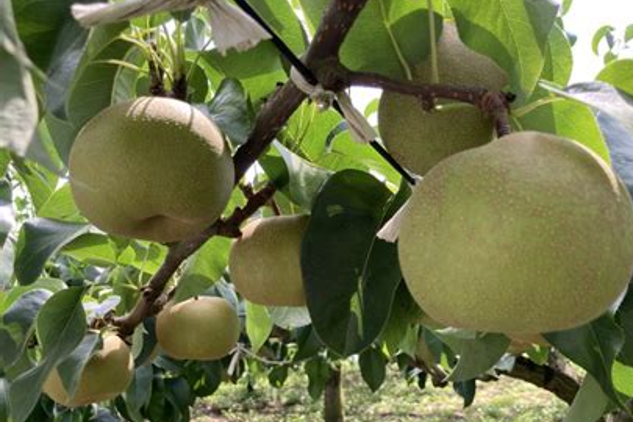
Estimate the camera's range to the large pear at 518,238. roughly 45.7 cm
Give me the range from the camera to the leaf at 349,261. roughly 62.7 cm
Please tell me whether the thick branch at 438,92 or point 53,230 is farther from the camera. point 53,230
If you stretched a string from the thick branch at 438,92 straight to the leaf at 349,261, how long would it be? roughly 14.5 cm
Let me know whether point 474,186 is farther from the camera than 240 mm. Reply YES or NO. YES
